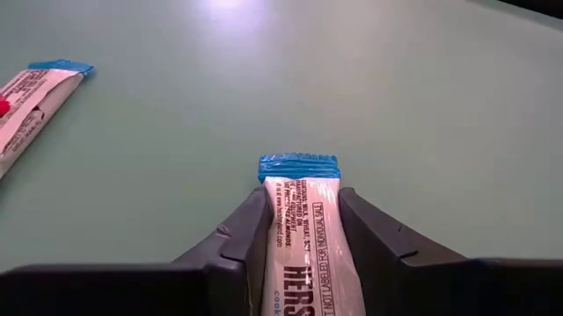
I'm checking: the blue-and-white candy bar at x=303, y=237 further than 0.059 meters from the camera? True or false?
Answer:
True
